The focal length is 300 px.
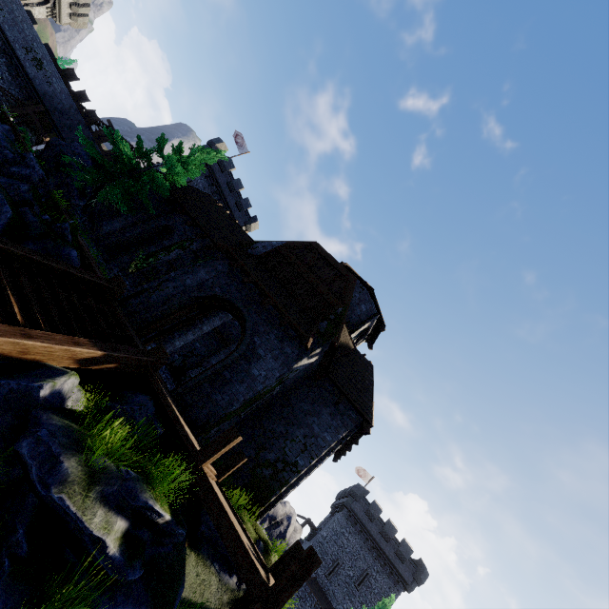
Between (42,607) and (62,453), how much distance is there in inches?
70.5

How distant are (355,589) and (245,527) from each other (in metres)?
37.1

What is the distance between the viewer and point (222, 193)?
1519 inches

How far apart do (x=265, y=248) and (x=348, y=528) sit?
127ft

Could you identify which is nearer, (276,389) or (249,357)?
(249,357)

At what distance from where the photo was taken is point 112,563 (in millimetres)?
4664

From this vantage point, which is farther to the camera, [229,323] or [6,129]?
[229,323]

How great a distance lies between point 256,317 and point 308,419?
16.4 feet

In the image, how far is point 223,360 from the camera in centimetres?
1123

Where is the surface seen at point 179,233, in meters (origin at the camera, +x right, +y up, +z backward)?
(-7.76, 4.39, -18.88)

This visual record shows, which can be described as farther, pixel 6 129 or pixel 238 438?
pixel 6 129

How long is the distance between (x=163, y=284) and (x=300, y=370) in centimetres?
681

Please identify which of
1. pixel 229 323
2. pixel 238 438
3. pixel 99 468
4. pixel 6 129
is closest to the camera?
pixel 99 468

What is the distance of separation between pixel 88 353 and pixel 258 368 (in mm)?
5601

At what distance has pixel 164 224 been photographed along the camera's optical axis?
19.0 meters

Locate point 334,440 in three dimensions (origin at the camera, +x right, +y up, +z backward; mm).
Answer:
(1262, -5709, -12820)

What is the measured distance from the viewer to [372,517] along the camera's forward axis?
3778cm

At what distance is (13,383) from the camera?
193 inches

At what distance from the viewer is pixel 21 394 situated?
490 cm

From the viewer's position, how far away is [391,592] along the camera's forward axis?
34.6m

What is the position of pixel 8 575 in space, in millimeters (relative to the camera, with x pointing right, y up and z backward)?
(-3856, -3522, -3961)

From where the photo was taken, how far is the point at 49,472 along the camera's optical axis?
173 inches

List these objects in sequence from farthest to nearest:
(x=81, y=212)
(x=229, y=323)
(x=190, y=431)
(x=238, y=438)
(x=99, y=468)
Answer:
(x=229, y=323) > (x=81, y=212) > (x=190, y=431) > (x=238, y=438) > (x=99, y=468)
